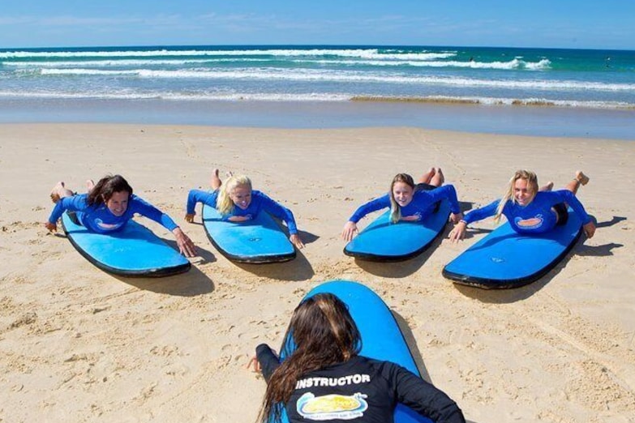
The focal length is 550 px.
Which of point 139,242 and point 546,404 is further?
point 139,242

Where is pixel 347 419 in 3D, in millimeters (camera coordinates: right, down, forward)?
(134, 928, 2428)

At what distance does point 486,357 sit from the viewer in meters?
4.25

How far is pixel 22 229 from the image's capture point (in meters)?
6.80

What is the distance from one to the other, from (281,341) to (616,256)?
13.5ft

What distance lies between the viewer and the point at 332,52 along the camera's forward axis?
2096 inches

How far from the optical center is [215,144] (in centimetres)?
1190

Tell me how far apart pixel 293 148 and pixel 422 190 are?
489cm

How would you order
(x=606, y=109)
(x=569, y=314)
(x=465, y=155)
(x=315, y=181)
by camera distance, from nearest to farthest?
(x=569, y=314) → (x=315, y=181) → (x=465, y=155) → (x=606, y=109)

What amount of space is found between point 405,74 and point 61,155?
24173 millimetres

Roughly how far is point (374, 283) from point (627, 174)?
6631 millimetres

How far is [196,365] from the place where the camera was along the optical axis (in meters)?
4.14

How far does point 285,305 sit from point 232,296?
0.56 m

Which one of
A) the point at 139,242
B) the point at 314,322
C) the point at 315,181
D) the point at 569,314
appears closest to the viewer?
the point at 314,322

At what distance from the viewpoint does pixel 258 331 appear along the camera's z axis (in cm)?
463

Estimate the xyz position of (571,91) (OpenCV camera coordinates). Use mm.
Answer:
(11378, -5398, 24498)

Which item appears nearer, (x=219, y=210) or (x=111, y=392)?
(x=111, y=392)

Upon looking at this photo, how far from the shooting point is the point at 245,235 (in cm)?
618

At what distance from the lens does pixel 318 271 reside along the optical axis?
5.90 m

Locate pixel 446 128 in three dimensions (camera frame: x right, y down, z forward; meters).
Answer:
(3.42, -2.20, 14.49)

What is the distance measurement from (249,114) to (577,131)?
30.5 ft

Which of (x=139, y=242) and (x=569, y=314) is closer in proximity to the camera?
(x=569, y=314)

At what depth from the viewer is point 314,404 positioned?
2500mm
